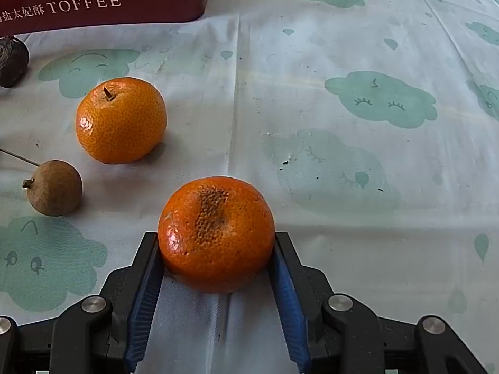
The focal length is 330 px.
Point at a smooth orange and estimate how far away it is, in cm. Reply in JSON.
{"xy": [215, 226], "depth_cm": 10.1}
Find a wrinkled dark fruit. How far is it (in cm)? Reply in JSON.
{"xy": [6, 64], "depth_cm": 17.7}
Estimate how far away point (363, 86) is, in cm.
17.5
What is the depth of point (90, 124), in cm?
13.1
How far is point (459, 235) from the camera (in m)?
0.12
